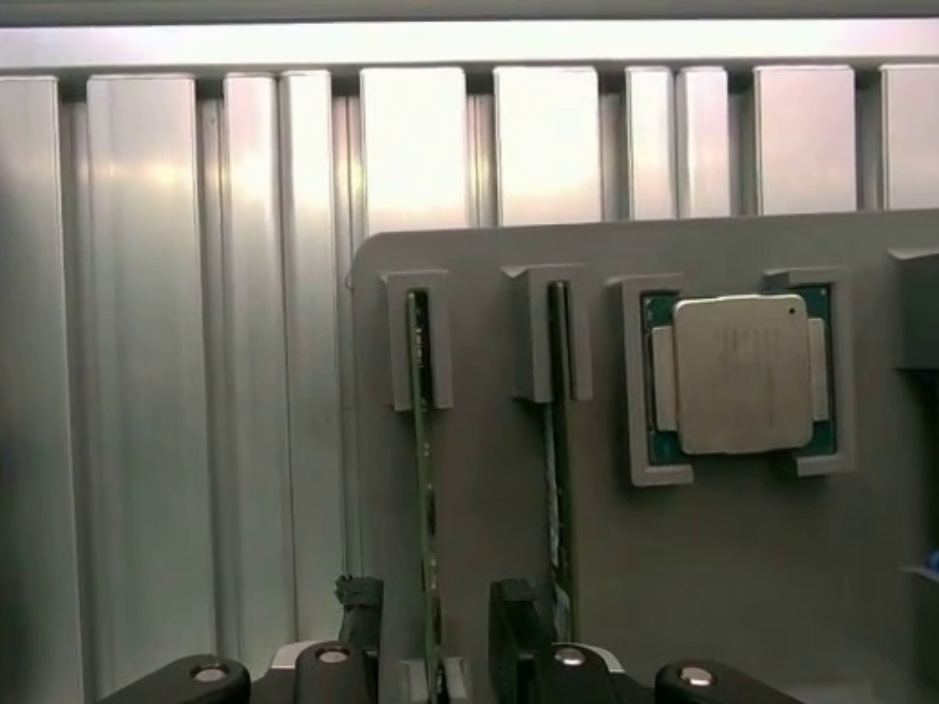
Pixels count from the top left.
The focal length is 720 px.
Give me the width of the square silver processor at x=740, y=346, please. roughly 0.037 m
